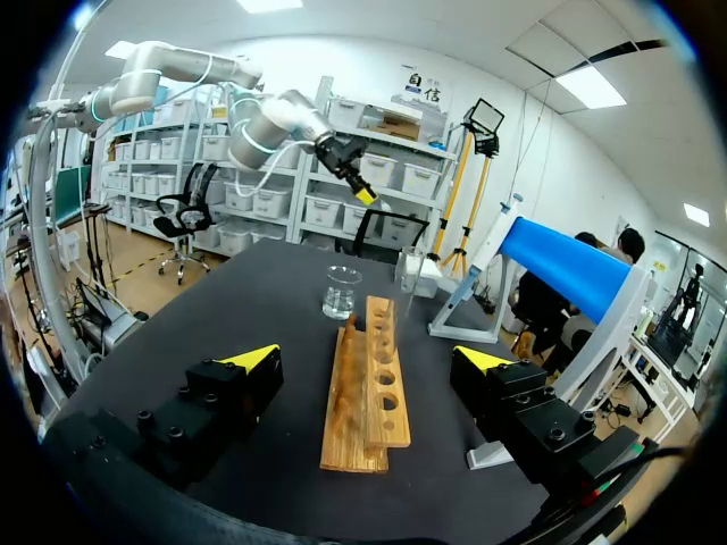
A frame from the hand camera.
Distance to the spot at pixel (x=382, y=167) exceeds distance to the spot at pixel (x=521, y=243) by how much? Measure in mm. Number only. 1420
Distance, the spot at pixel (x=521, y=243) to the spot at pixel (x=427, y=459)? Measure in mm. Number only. 321
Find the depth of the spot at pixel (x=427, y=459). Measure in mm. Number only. 198
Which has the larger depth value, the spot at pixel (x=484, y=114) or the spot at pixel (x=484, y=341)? spot at pixel (x=484, y=114)
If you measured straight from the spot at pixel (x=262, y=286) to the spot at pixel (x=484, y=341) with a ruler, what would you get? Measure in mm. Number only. 487
